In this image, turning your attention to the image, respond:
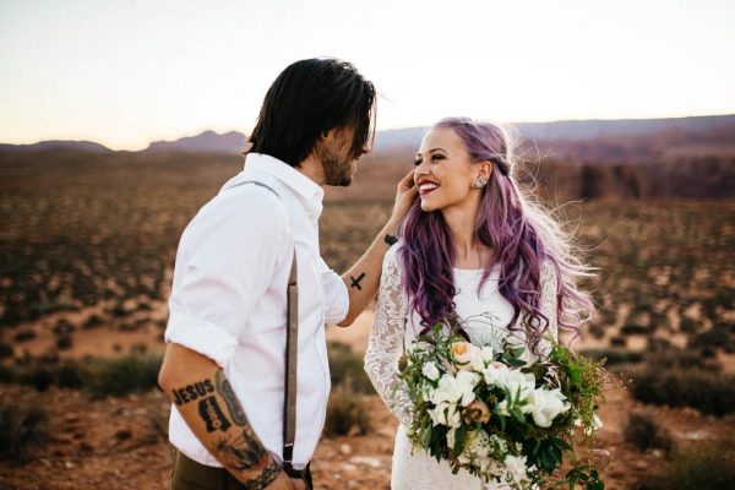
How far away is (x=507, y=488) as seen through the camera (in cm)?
254

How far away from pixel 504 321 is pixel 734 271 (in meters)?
24.1

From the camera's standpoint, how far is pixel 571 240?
11.5 feet

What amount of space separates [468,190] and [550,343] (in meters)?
1.01

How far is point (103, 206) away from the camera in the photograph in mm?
47844

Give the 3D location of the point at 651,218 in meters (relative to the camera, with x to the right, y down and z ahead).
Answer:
(24.05, -2.23, 42.81)

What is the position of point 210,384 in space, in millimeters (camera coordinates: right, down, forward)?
(-471, 416, 1510)

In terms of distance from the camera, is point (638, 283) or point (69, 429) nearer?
point (69, 429)

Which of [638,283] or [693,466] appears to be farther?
[638,283]

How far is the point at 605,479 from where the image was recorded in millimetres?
5180

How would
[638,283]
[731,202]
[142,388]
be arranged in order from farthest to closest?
[731,202], [638,283], [142,388]

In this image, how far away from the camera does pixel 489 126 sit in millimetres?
3086

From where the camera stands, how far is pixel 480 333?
2.62 metres

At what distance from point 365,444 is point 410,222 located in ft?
12.4

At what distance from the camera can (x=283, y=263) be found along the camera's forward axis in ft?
5.40

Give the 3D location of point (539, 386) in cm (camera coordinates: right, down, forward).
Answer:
(72, 59, 211)

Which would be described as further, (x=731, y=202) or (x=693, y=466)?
(x=731, y=202)

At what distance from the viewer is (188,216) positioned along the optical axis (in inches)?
1667

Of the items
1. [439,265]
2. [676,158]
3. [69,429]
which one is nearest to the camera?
[439,265]

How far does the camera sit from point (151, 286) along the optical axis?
1861 centimetres

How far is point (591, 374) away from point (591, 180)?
69.5 meters

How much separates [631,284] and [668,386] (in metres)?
12.8

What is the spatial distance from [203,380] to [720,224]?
45.9 meters
